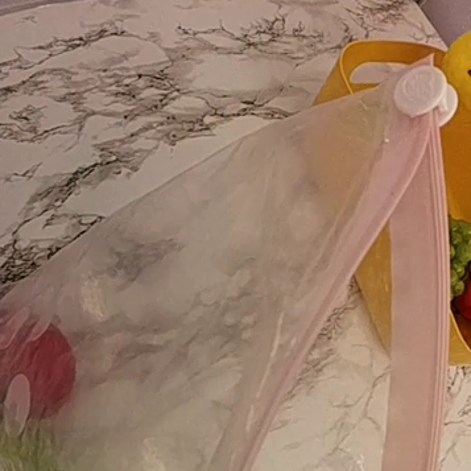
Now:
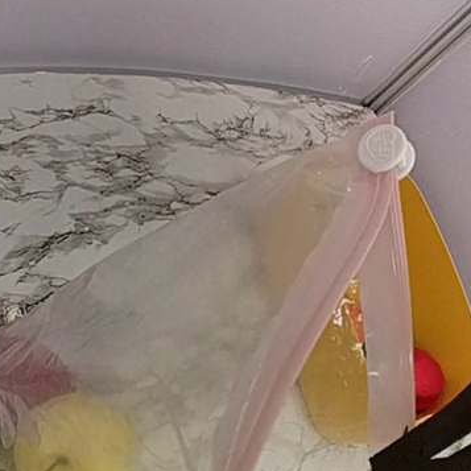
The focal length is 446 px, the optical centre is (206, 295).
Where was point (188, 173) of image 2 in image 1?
[218, 84]
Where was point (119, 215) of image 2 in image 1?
[147, 138]
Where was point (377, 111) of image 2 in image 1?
[419, 2]
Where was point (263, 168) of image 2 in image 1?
[301, 71]
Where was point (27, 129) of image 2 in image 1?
[35, 66]
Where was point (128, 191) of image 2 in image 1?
[155, 112]
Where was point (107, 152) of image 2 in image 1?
[126, 74]
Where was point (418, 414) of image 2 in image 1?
out of view
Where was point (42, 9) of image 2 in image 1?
out of view
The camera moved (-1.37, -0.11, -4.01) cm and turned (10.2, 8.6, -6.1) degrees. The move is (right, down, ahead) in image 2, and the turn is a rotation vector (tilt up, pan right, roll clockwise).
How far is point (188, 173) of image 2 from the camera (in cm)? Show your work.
Same point in image 1: (218, 84)
Lens distortion: too large to triangulate
Depth by eye ≈ 50.1 cm
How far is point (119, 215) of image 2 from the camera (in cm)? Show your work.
Same point in image 1: (147, 138)
Lens distortion: too large to triangulate
Depth by eye ≈ 44.2 cm
